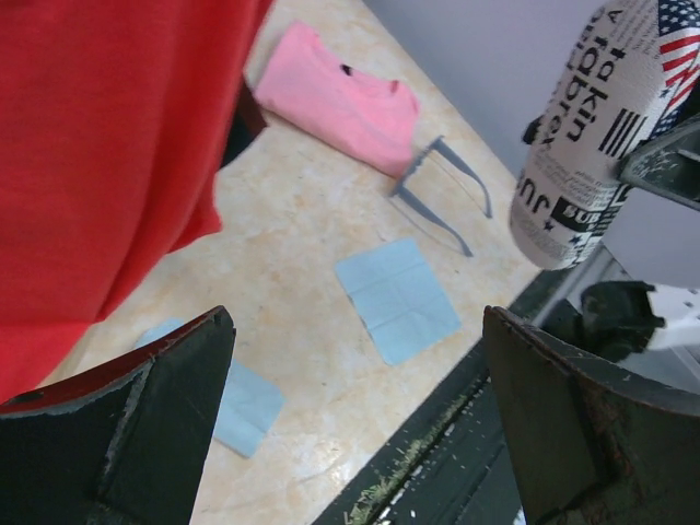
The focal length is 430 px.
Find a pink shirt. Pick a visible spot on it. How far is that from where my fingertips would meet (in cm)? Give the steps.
Where the fingertips would meet: at (358, 318), depth: about 14.9 cm
Pink shirt: at (361, 114), depth: about 62.5 cm
Forward = object depth - fingertip depth = 62.5 - 14.9 = 47.6 cm
Right of the fingertips: about 0.8 cm
Down from the fingertips: about -23.7 cm
Straight-line distance = sqrt(forward^2 + right^2 + down^2) = sqrt(47.6^2 + 0.8^2 + (-23.7)^2) = 53.2 cm
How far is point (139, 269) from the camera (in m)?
0.28
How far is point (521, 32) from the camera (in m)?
0.73
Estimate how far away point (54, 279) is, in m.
0.26
